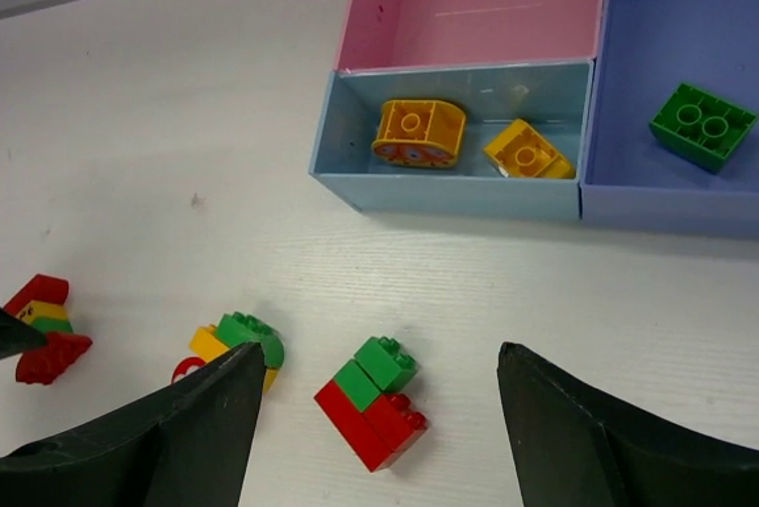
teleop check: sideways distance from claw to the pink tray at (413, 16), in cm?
2.6 centimeters right.
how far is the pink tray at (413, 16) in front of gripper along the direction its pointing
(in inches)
14.0 inches.
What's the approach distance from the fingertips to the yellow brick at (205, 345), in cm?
13.5 centimeters.
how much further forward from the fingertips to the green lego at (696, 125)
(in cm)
18.9 centimeters.
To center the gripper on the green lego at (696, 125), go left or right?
Right.
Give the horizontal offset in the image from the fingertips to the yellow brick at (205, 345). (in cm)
13.0 centimeters left.
